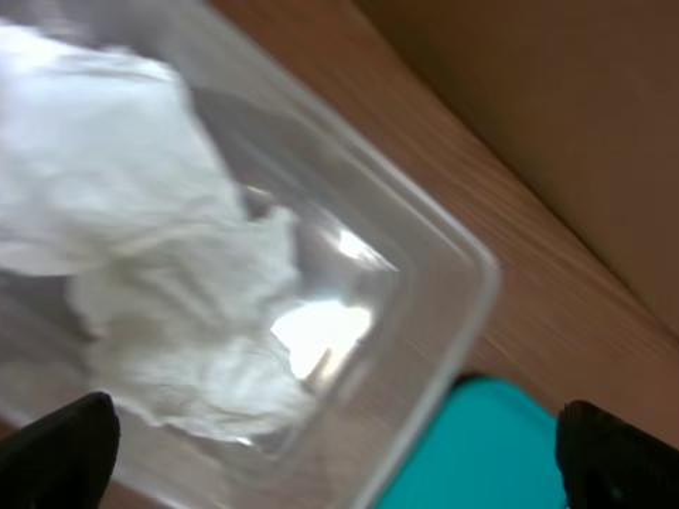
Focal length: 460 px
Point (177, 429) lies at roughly 296 mm from the camera.
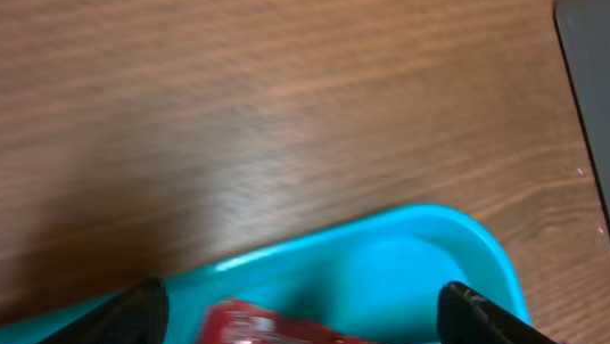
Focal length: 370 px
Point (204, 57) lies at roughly 161 mm from the camera.
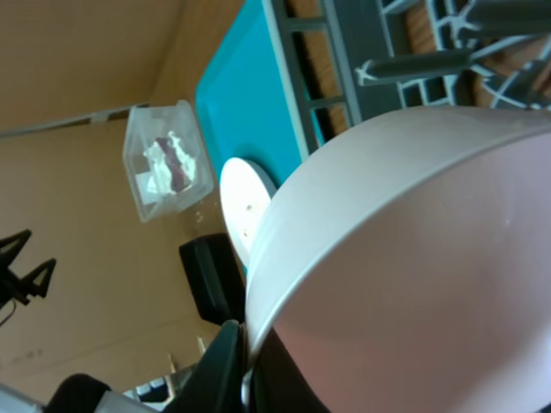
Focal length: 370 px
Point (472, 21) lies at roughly 139 mm from the camera.
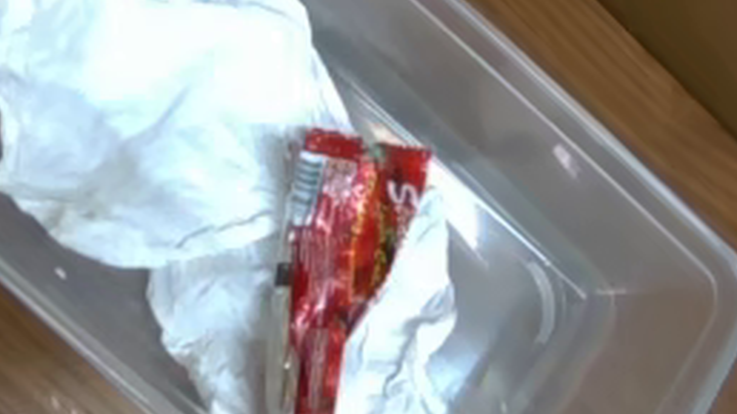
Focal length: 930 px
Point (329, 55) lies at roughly 438 mm from the camera.
